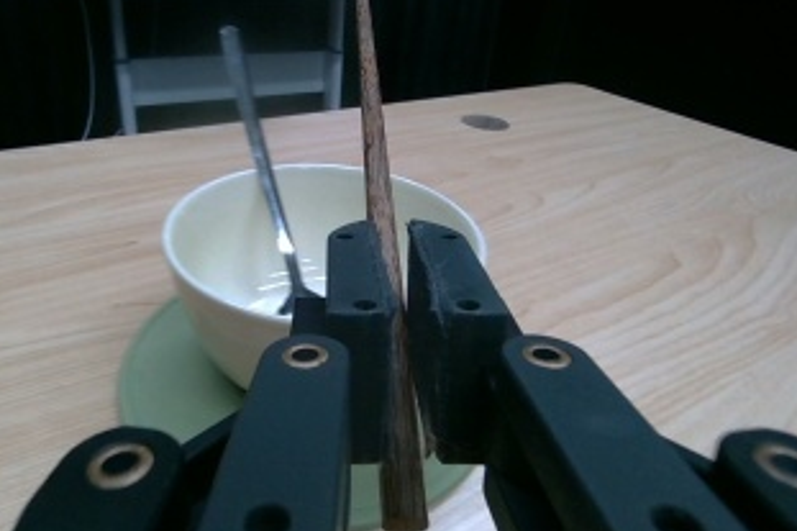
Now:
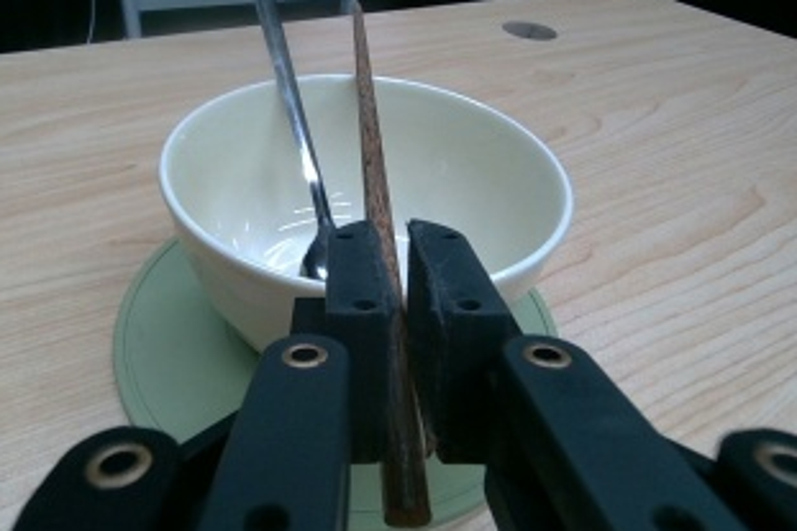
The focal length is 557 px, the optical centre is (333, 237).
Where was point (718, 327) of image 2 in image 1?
[634, 366]
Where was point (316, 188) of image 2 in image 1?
[289, 255]
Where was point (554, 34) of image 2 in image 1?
[507, 125]
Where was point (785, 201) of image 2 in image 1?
[698, 263]
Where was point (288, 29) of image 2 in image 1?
[268, 123]
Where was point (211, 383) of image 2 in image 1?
[205, 415]
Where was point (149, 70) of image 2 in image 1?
[149, 161]
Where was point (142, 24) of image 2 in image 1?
[137, 120]
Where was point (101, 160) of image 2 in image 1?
[106, 237]
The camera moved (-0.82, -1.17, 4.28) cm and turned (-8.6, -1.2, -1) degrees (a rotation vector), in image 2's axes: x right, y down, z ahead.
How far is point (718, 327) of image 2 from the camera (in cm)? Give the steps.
Match in image 1: (634, 366)
Lens distortion: small
Corrected for the turn = (634, 366) rotated by (8.6, 1.2, 1) degrees = (640, 286)
Parallax in x = 640 - 718 = -78 px
Pixels from centre = 640 - 333 = 307 px
Depth = (focal length · move right - pixels from centre · move ahead) / parallax = (557 · (-0.82) - 307 · 4.28) / (-78) = (-456.74 - 1313.96) / (-78) = -1770.7 / (-78) = 22.7 cm
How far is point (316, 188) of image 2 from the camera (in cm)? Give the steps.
Match in image 1: (289, 255)
Lens distortion: small
Corrected for the turn = (289, 255) rotated by (8.6, 1.2, 1) degrees = (301, 170)
Parallax in y = 170 - 188 = -18 px
Pixels from centre = 170 - 237 = -67 px
Depth = (focal length · move down - pixels from centre · move ahead) / parallax = (557 · (-1.17) - (-67) · 4.28) / (-18) = (-651.69 - (-286.76)) / (-18) = -364.93 / (-18) = 20.3 cm
